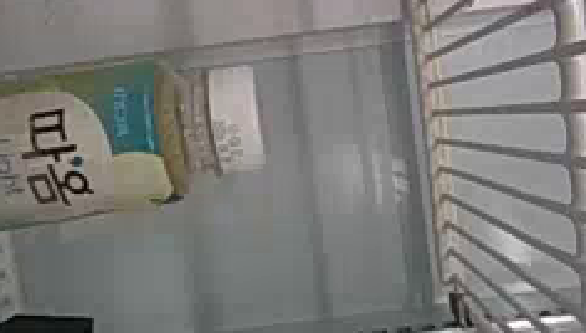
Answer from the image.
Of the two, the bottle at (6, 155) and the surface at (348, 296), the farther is the surface at (348, 296).
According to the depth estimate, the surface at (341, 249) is 36.6 centimeters from the camera.
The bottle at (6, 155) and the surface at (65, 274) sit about 21.6 centimeters from each other.
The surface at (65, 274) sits 37.1 centimeters from the camera.
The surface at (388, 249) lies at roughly 36.6 centimeters from the camera.
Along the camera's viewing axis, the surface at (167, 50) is 33.9 centimeters out.
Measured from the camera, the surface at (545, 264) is 35.9 centimeters away.
